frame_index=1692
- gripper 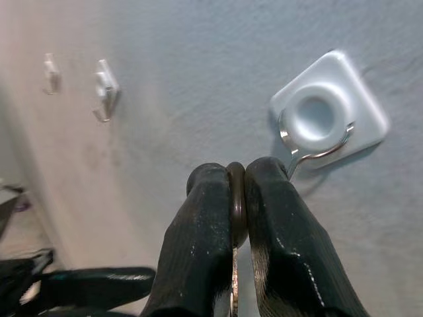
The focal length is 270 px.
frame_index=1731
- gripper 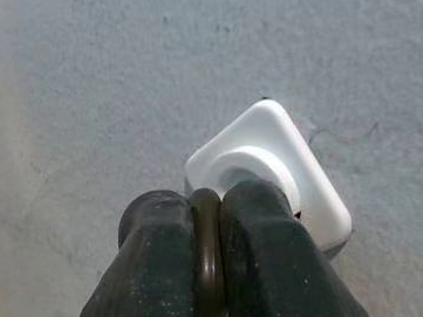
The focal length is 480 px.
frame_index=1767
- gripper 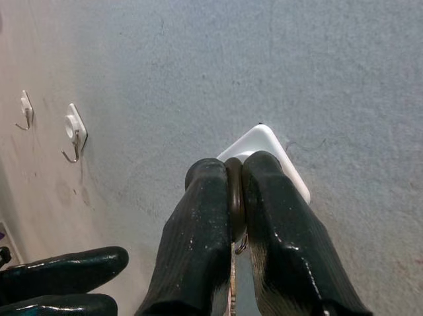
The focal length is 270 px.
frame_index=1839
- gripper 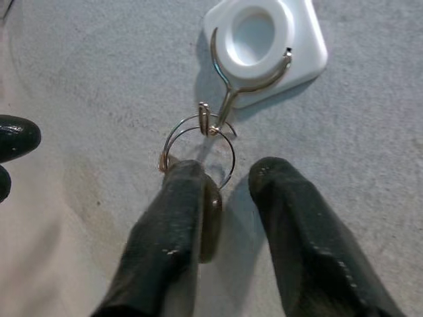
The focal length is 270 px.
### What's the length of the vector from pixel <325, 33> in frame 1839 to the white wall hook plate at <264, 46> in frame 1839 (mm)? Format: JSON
{"estimate_mm": 20}

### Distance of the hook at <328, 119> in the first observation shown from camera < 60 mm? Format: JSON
{"estimate": false}

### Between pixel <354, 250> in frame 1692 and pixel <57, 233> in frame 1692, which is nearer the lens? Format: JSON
{"estimate": "pixel <354, 250> in frame 1692"}

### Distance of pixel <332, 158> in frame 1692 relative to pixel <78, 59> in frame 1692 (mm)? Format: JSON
{"estimate_mm": 308}

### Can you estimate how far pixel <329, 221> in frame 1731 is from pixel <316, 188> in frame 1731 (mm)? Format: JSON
{"estimate_mm": 8}

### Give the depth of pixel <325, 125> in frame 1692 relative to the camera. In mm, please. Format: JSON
{"estimate_mm": 113}

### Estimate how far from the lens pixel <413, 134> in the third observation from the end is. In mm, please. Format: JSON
{"estimate_mm": 100}

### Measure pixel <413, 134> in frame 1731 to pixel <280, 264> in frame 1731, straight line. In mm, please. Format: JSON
{"estimate_mm": 49}

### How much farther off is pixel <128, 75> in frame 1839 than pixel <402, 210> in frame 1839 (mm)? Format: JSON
{"estimate_mm": 63}

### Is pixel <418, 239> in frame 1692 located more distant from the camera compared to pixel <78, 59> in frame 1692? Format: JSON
{"estimate": false}

